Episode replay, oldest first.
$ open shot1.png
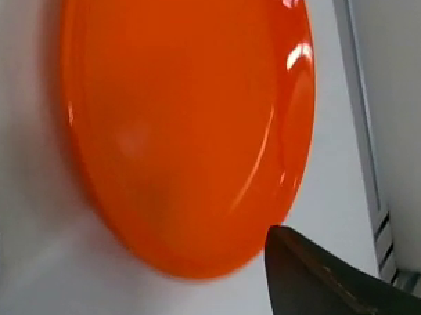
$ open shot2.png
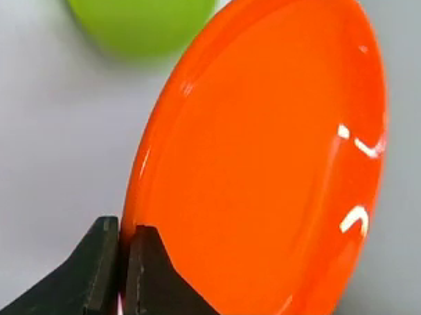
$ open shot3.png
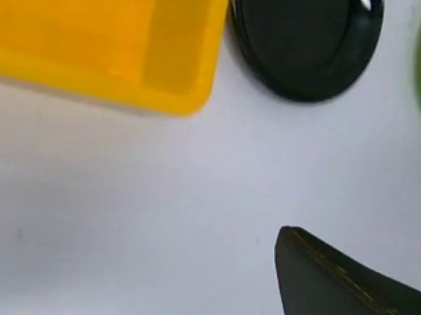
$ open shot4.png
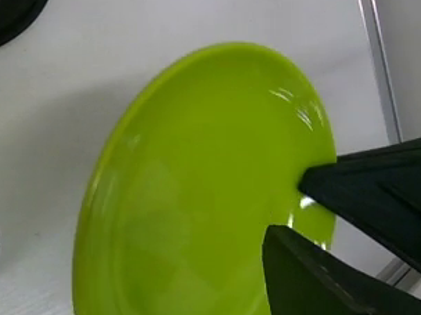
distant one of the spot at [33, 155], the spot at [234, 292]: The spot at [33, 155]
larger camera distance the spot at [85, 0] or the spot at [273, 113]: The spot at [85, 0]
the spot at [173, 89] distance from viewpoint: 19.1 cm
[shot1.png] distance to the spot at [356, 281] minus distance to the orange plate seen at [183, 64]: -10.7 cm
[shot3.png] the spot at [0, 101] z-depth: 29.7 cm
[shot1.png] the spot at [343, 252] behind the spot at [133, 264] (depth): 15.4 cm
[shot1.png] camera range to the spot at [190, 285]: 22.3 cm
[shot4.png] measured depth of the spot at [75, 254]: 16.3 cm
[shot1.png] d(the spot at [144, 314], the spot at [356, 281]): 11.7 cm
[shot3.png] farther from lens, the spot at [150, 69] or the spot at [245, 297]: The spot at [245, 297]
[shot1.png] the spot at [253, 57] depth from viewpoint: 24.4 cm
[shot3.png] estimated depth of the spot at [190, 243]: 38.5 cm
